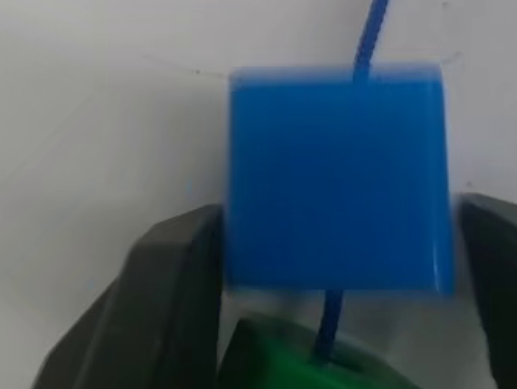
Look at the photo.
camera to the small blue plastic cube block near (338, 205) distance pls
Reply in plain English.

The small blue plastic cube block near (338, 205) is at a depth of 8.4cm.

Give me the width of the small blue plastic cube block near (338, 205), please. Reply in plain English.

The small blue plastic cube block near (338, 205) measures 3.0cm across.

